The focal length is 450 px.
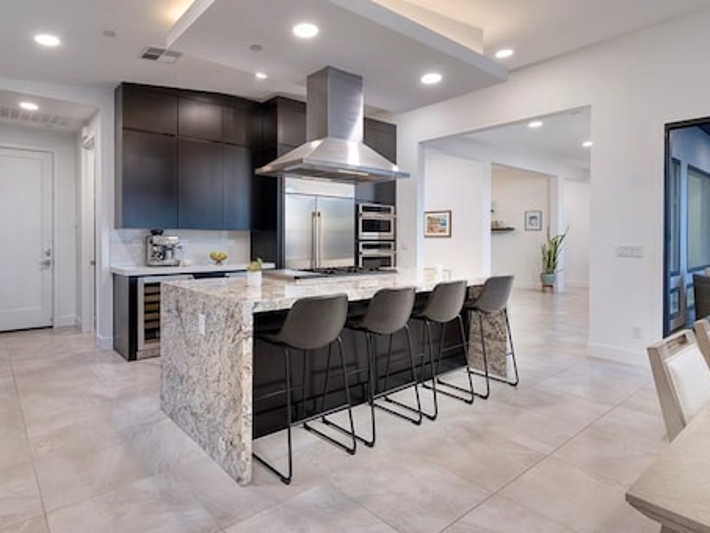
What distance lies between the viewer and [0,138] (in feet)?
16.4

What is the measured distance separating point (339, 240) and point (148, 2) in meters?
3.39

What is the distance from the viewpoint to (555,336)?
5.73 metres

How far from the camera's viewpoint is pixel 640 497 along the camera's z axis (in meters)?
0.93

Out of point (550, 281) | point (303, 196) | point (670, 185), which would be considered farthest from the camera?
point (550, 281)

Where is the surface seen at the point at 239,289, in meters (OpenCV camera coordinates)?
(-0.69, 0.13, 2.58)

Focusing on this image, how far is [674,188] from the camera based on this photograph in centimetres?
428

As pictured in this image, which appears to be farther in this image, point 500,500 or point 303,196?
point 303,196

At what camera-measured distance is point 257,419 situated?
107 inches

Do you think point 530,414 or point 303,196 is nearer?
point 530,414

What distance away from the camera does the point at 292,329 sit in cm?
231

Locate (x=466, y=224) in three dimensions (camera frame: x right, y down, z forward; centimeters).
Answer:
(191, -75, 813)

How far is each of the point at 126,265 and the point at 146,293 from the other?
0.70 m

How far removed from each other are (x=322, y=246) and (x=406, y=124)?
2.24 meters

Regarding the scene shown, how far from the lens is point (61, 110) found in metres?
4.58

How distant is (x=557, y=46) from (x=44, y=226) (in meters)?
6.20

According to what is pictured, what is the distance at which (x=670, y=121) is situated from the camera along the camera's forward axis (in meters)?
4.09

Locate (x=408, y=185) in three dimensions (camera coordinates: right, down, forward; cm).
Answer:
(71, -114, 631)

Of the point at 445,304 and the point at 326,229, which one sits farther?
the point at 326,229

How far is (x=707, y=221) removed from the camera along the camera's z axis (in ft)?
15.8

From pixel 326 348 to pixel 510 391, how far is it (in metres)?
1.60

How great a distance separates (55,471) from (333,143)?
2705 millimetres

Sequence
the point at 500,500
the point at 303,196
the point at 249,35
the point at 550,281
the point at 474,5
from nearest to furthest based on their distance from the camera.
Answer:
the point at 500,500 → the point at 249,35 → the point at 474,5 → the point at 303,196 → the point at 550,281
